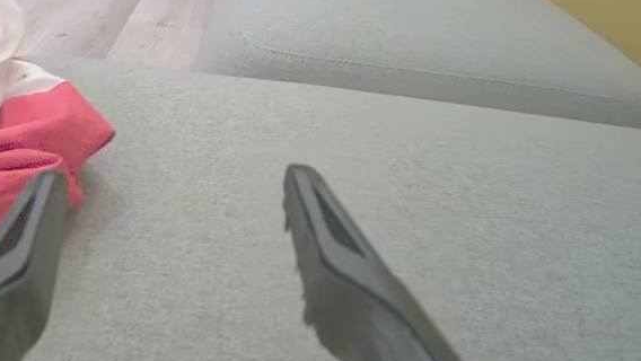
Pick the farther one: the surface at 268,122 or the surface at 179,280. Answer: The surface at 268,122.
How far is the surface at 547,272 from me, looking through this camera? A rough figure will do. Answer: About 328mm.
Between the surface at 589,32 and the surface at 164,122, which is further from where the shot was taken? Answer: The surface at 589,32.
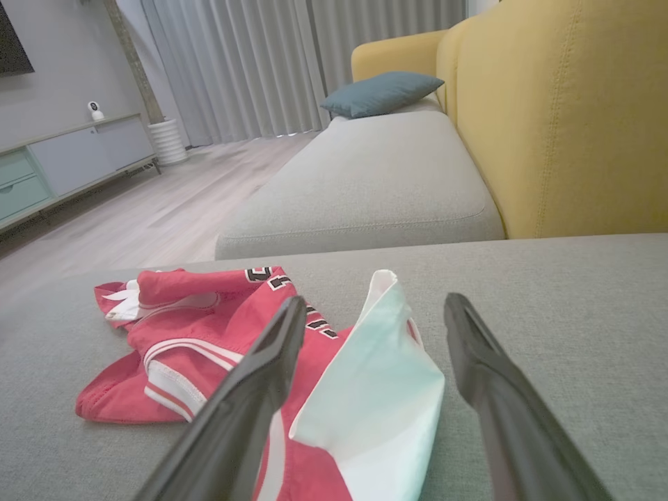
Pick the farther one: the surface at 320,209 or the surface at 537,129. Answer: The surface at 320,209.
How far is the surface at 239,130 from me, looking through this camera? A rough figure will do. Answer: About 3969mm.
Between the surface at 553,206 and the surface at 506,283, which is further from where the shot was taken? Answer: The surface at 553,206.
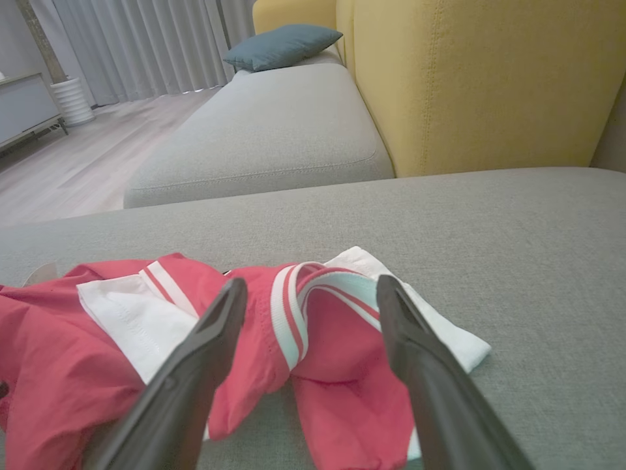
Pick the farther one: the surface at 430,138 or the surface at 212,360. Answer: The surface at 430,138.
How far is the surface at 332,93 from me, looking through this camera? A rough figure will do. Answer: About 971mm.
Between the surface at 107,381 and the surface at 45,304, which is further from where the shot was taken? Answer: The surface at 45,304.
